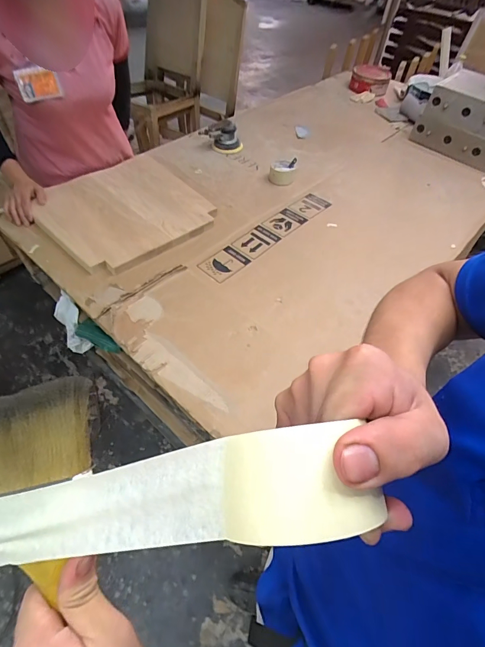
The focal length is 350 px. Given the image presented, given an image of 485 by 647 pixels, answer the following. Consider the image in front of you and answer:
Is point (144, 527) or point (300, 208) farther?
point (300, 208)

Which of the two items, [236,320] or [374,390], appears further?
[236,320]

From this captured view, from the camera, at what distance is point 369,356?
18.0cm

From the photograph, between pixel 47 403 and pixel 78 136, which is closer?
pixel 47 403

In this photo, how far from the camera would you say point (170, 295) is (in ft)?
2.766

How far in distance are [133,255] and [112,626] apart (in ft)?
2.621

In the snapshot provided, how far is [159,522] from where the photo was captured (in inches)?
7.34

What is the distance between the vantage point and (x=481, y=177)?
4.089 ft

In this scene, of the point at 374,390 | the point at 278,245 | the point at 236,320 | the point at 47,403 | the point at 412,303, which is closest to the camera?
the point at 374,390

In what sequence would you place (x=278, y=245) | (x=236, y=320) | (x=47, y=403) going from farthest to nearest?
(x=278, y=245), (x=236, y=320), (x=47, y=403)

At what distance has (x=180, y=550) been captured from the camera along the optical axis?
4.033 ft

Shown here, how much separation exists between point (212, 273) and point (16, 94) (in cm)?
69.7

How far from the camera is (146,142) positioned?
239.7cm

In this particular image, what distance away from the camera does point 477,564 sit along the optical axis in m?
0.183

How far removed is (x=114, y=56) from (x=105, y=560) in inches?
62.94

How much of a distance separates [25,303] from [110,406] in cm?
88.2

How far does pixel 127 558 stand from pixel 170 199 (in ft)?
3.950

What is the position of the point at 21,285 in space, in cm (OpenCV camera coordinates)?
(-121.6, -20.7, 192.8)

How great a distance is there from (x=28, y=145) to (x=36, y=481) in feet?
3.738

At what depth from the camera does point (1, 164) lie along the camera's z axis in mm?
995

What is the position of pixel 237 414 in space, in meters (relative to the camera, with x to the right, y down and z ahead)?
(-0.009, 0.173, 0.661)

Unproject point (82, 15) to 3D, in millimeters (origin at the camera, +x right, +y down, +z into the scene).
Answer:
(-368, -708, 805)

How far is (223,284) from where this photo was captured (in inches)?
34.80
